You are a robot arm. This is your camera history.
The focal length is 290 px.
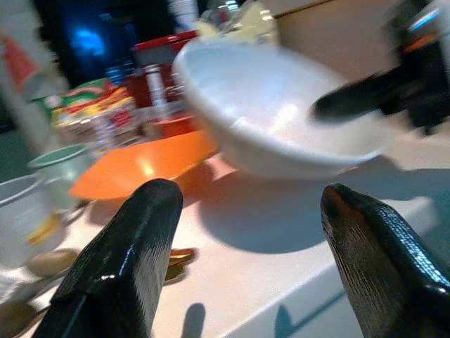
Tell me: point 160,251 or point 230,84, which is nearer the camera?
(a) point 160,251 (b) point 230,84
a
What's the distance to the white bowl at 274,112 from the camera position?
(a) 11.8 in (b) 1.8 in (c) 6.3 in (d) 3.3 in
a
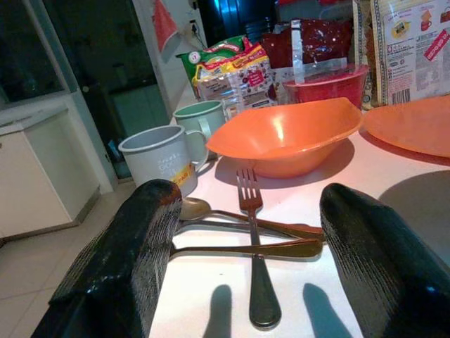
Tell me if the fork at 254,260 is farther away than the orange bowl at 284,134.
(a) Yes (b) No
b
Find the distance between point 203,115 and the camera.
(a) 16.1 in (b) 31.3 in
a
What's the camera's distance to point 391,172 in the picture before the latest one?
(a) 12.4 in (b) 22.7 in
a
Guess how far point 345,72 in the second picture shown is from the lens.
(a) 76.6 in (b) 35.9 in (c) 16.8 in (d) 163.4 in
c
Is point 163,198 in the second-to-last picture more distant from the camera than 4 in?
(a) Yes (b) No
b
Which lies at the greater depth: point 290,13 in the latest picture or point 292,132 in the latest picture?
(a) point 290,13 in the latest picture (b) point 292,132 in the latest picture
a
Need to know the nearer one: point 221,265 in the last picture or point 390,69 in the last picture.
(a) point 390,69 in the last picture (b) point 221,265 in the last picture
b
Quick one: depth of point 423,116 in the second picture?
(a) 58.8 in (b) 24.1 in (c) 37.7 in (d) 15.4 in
d
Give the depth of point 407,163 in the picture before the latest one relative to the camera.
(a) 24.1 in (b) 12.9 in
b
